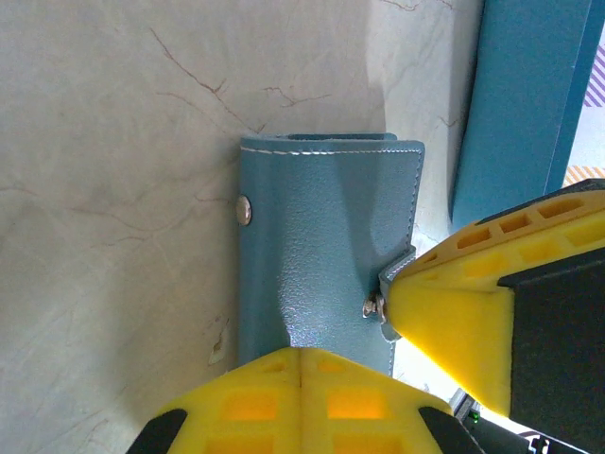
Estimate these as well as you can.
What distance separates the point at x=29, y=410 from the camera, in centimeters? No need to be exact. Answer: The camera is 6 centimeters from the point at x=29, y=410.
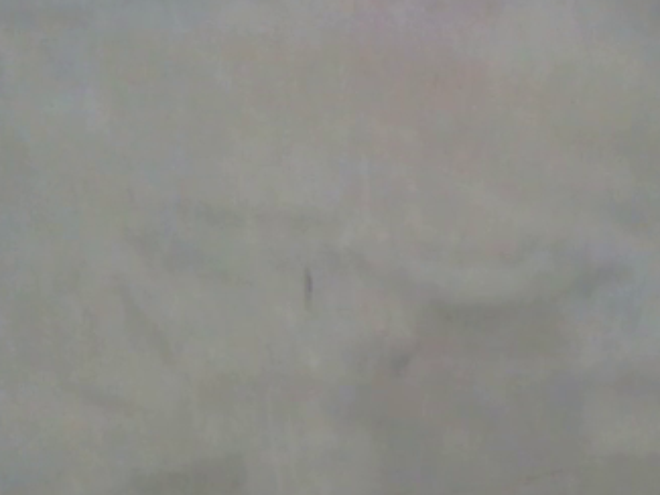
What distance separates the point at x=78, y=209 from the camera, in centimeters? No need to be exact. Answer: The camera is 29 centimeters from the point at x=78, y=209.
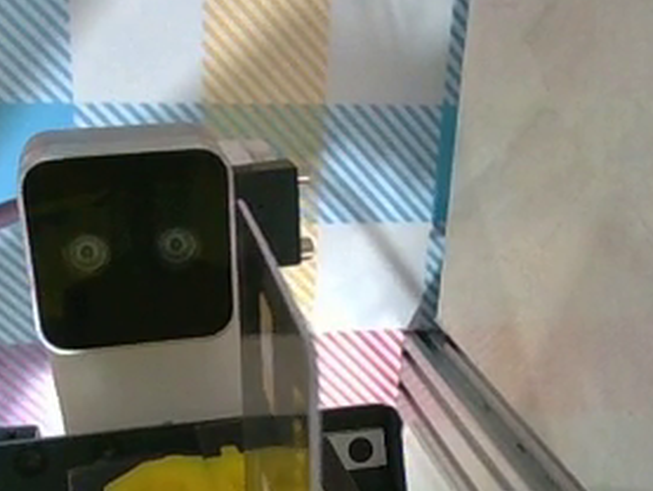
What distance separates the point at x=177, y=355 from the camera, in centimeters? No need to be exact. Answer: The camera is 20 centimeters from the point at x=177, y=355.
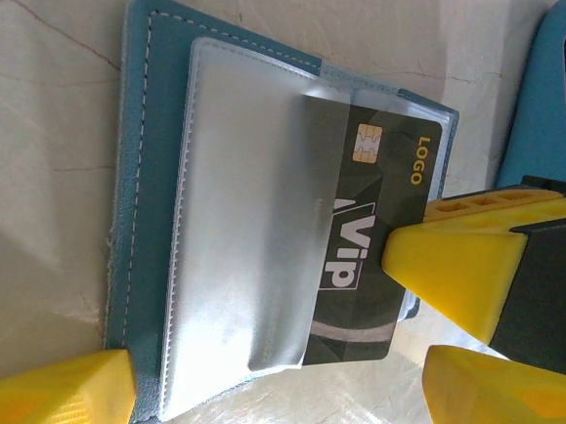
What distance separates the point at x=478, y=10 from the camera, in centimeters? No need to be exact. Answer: The camera is 19 centimeters from the point at x=478, y=10.
